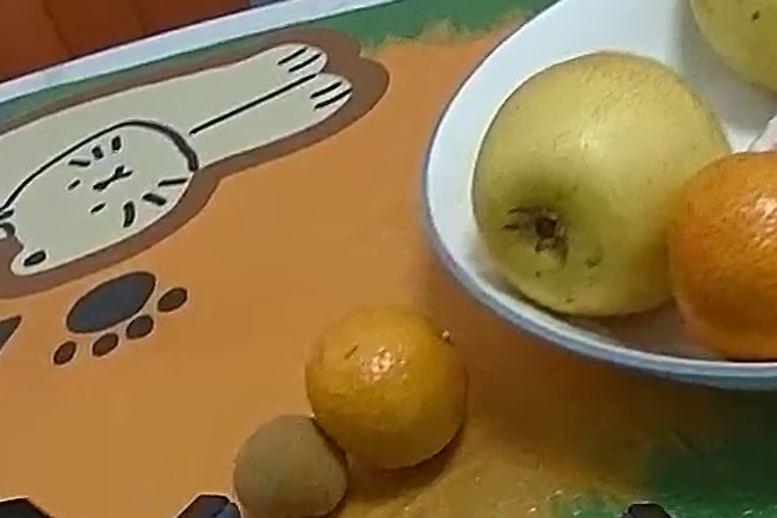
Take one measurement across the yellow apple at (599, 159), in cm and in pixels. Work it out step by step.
Physical span ≈ 6.2 cm
Edge pixels: (539, 307), (643, 55)
Span in the image = √((643 - 539)² + (307 - 55)²) = 273 px
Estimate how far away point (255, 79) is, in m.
0.48
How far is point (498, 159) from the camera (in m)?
0.23
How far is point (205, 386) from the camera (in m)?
0.31
